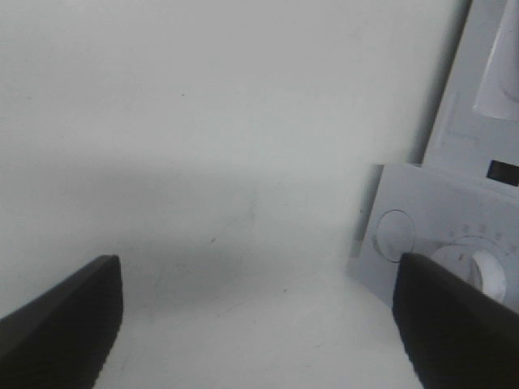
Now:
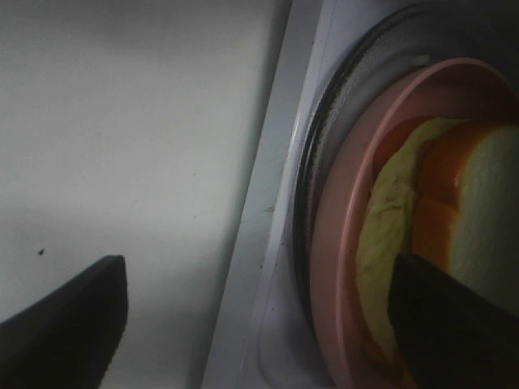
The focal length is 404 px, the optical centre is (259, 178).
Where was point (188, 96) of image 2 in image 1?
out of view
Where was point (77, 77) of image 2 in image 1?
out of view
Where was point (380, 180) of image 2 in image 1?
out of view
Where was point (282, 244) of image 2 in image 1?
out of view
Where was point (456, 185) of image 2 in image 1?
out of view
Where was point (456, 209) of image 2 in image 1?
out of view
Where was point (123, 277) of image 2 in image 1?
on the gripper
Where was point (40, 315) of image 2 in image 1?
on the gripper
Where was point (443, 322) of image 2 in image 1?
on the gripper
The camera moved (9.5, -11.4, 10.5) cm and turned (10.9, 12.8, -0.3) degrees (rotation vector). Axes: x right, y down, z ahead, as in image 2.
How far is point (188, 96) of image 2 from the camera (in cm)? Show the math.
Match in image 1: out of view, so can't triangulate
Depth by eye: about 22.2 cm
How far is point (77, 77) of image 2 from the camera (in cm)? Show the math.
Match in image 1: out of view, so can't triangulate
Depth by eye: about 19.1 cm
